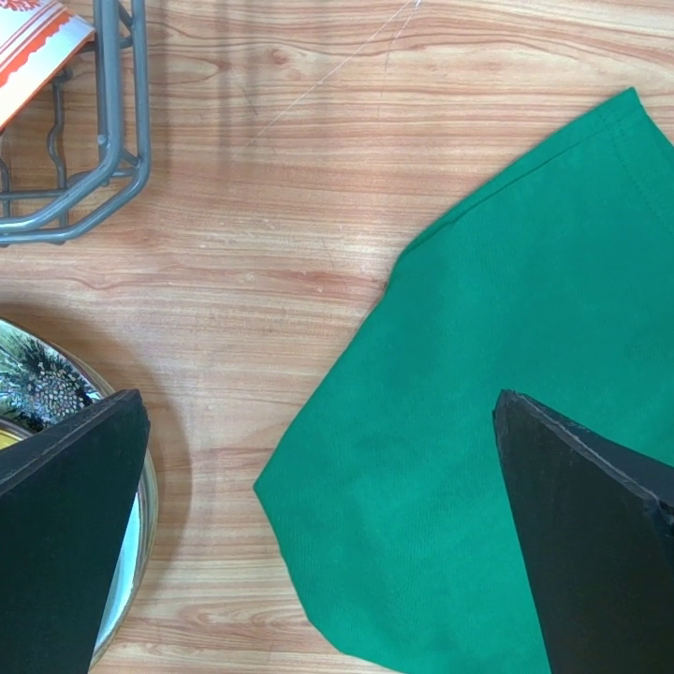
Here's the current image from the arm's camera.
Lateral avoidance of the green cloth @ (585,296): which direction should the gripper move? left
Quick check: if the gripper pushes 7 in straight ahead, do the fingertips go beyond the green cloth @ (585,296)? yes
